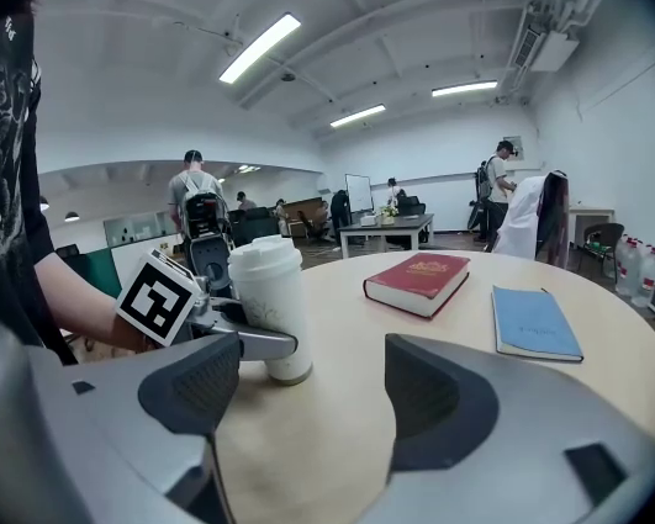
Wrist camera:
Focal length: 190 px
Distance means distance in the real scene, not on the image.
From pixel (x=328, y=85), how far is pixel (x=473, y=199)? 4.19 m
Camera distance of pixel (x=307, y=98)? 3.15 m
Report the depth difference of pixel (x=178, y=153) with respect to pixel (x=336, y=271). 1.41 m
How far from pixel (x=178, y=153) is pixel (x=365, y=165)? 4.54 m
How far away does pixel (x=473, y=199) sit from the point where this was shot? 3.84 m
Guess how far pixel (x=365, y=165) is from the lens. 4.84 m
